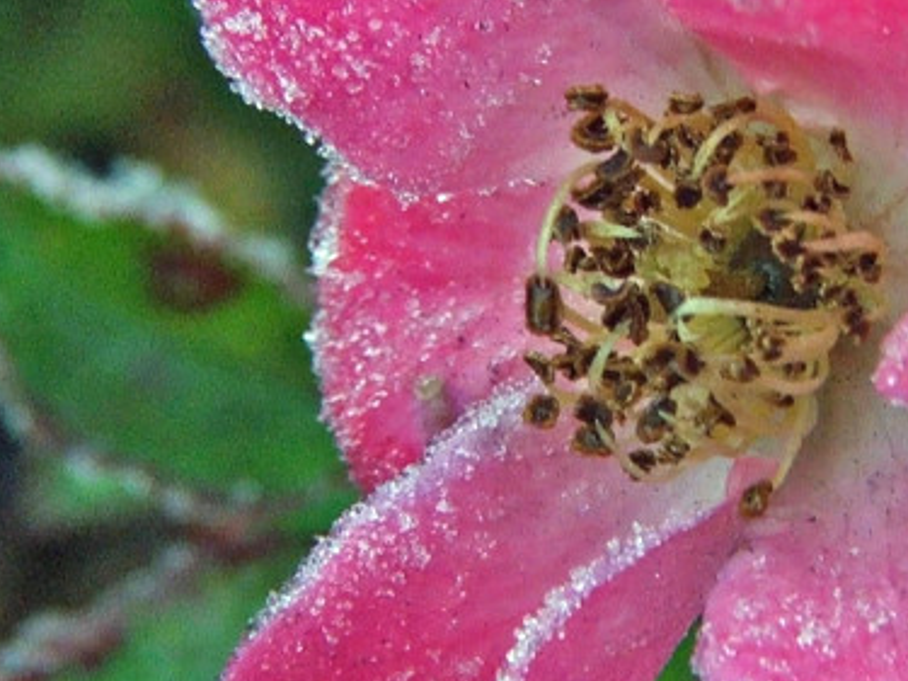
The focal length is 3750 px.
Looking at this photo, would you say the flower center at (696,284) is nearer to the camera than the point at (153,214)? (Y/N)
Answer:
Y
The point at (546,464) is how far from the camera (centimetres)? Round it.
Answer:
13
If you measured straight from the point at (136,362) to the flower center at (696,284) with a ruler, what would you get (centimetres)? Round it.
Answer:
4
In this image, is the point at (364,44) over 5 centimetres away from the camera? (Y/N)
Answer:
Y
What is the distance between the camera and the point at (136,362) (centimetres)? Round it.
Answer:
16
